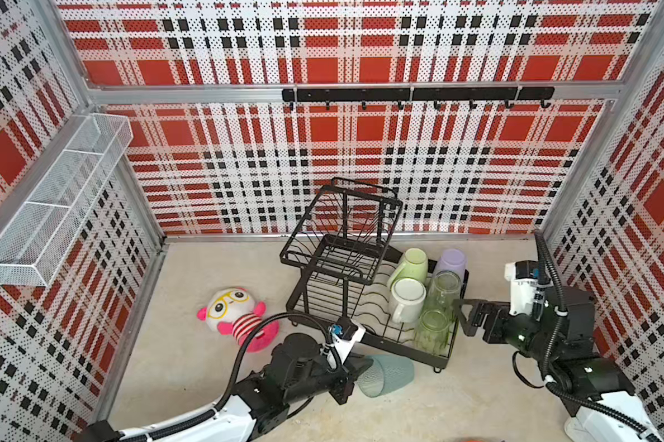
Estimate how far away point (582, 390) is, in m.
0.521
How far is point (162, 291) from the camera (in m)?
1.120
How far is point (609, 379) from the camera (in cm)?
53.0
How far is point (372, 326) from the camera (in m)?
1.017
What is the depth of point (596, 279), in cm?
105.0
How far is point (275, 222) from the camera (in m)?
1.267
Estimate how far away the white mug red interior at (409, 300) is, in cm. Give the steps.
Opposite edges: (409, 278), (409, 321)
Physical size: about 10.6 cm
Size in the image = 321 - 278 = 43 px
Focal length: about 410 px
Distance from the camera = focal length * physical size / size in the image = 410 * 10.6 / 43 = 101.1 cm
